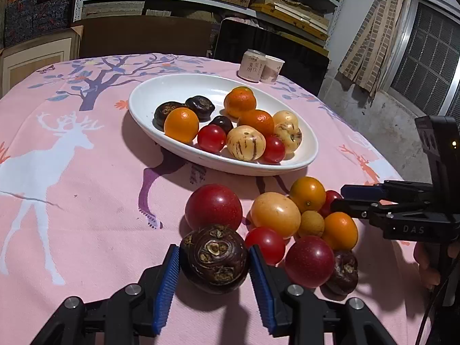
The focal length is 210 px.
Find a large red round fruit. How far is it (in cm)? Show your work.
Pixel: (213, 208)
Edges: (185, 206), (241, 207)
Size in pixels = sqrt((241 - 185)^2 + (207 - 206)^2) = 56 px
True size: about 3.9 cm
Depth = focal length * true size / size in pixels = 210 * 3.9 / 56 = 14.6 cm
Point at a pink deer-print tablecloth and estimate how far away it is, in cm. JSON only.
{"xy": [63, 213], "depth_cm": 13.5}
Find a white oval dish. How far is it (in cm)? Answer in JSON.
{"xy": [155, 94], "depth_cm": 26.8}
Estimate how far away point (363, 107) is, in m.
1.21
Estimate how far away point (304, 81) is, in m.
1.41
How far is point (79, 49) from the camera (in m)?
0.81
